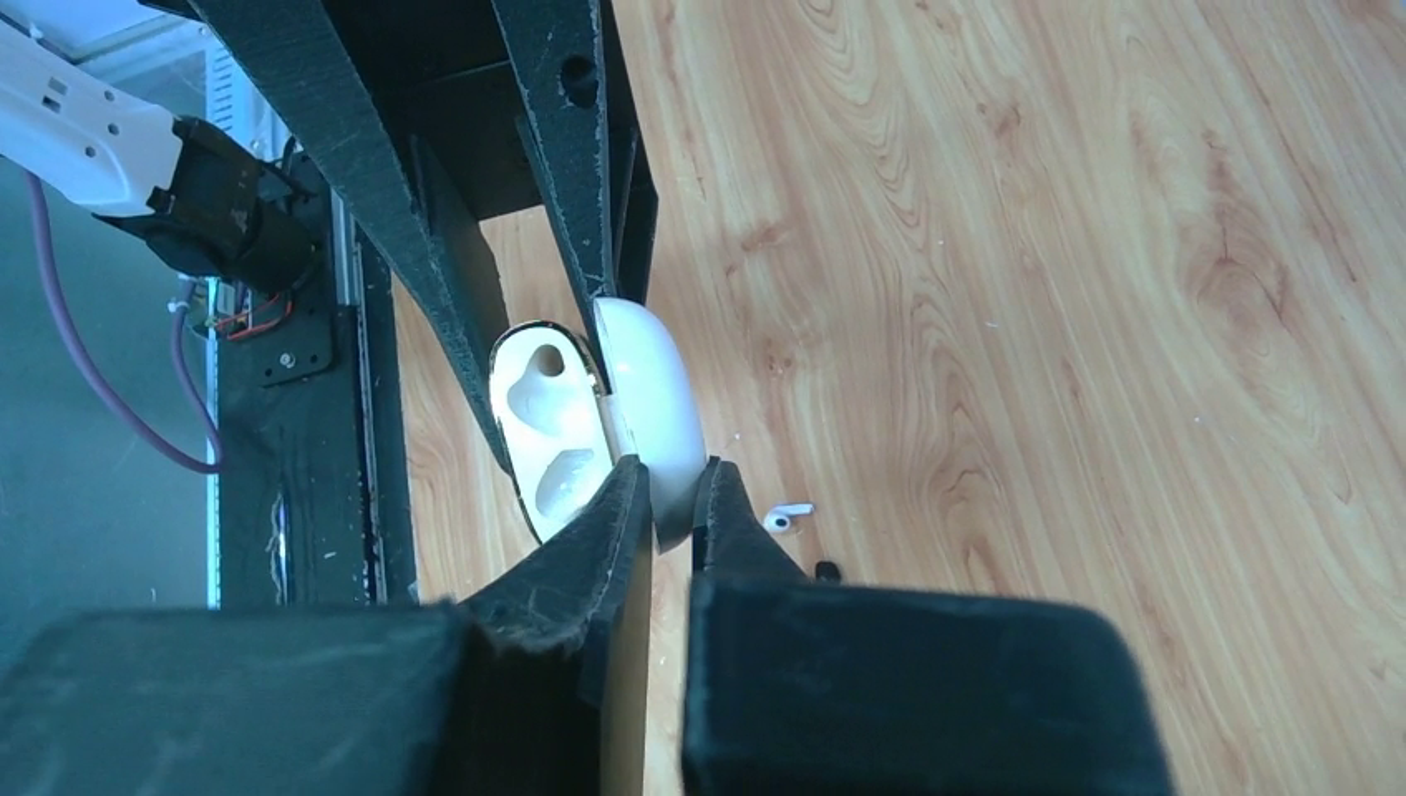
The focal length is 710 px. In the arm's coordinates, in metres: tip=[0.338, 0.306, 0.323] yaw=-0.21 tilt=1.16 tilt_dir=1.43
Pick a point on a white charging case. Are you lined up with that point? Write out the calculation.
White charging case: at (572, 427)
Where the gripper would land if it went straight down: (771, 556)
Gap right in the picture ~ -0.020 m
Gap up in the picture ~ 0.010 m
Picture right, in the arm's axes = (cos(yaw), sin(yaw)) = (cos(-0.21), sin(-0.21)) = (0.978, -0.208)
Picture up, in the arm's axes = (-sin(yaw), cos(yaw)) = (0.208, 0.978)
Move = gap right * picture right + gap up * picture up = -0.020 * (0.978, -0.208) + 0.010 * (0.208, 0.978) = (-0.017, 0.014) m
Goal = tip + move = (0.338, 0.306) + (-0.017, 0.014) = (0.321, 0.320) m
Distance to move = sqrt((-0.017)**2 + 0.014**2) = 0.022 m
Lined up (within 0.02 m)? 0.022 >= 0.02, so no
